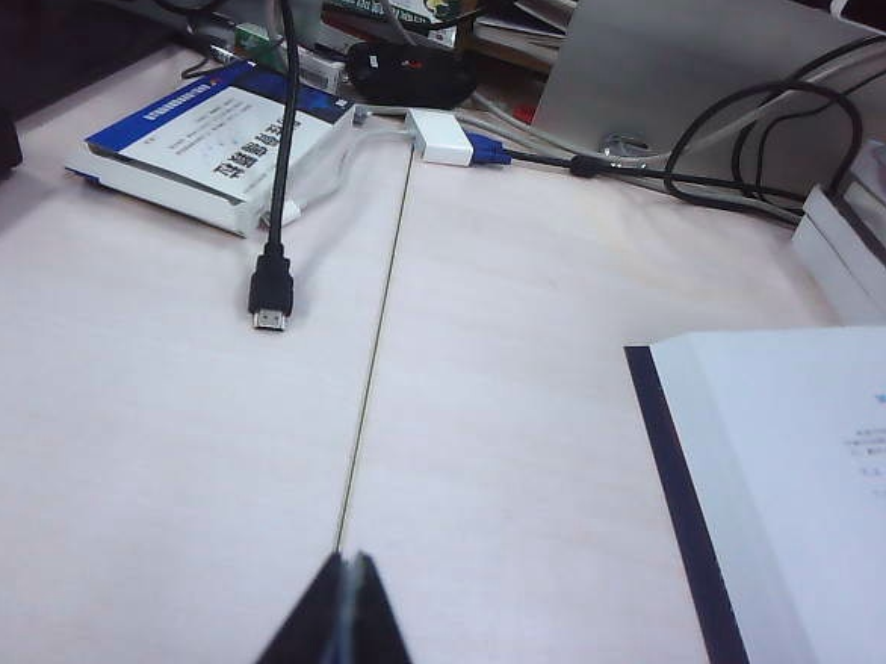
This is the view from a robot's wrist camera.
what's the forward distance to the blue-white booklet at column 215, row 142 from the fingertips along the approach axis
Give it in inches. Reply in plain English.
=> Around 12.9 inches forward.
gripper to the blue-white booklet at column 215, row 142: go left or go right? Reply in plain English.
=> Left, that's it.
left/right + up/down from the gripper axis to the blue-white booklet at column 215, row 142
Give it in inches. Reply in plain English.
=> Go 4.4 inches left and 1.3 inches down.
